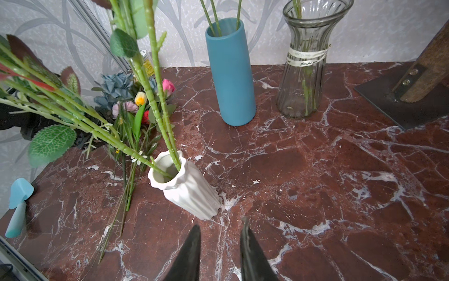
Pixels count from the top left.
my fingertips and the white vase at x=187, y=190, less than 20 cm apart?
yes
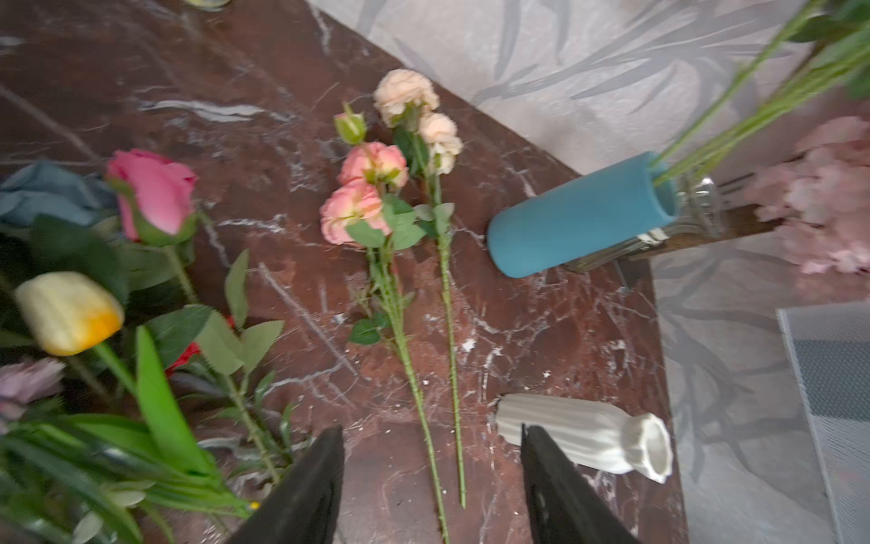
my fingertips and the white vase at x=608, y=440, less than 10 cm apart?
no
